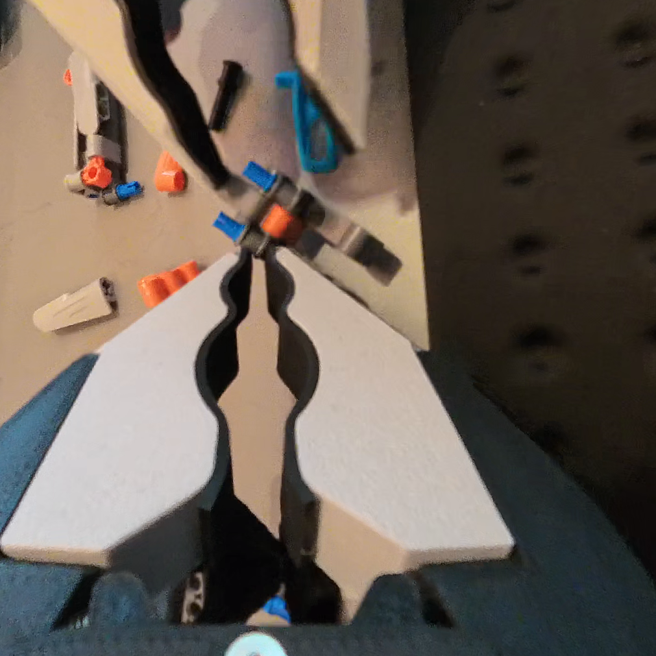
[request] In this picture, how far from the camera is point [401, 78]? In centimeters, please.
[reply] About 16.0 centimeters
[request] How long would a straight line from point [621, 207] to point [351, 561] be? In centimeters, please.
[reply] About 9.6 centimeters
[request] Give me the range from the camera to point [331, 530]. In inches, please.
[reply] About 2.8 inches
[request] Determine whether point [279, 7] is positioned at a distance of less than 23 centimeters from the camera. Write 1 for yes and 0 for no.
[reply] 1
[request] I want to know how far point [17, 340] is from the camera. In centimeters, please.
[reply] About 21.4 centimeters
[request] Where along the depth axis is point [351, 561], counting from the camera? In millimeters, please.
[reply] About 71 millimeters
